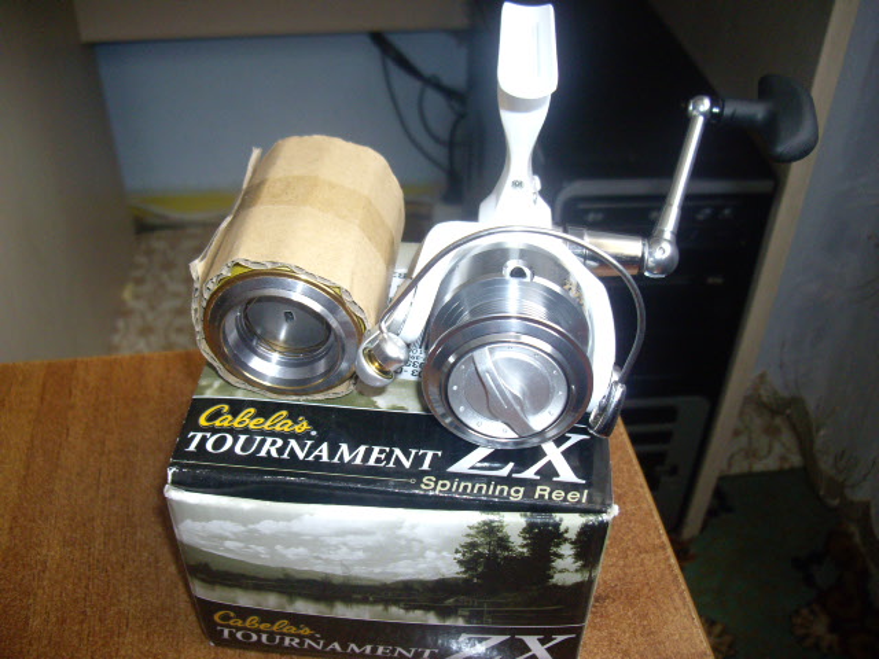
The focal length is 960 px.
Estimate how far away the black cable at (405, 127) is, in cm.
134.5
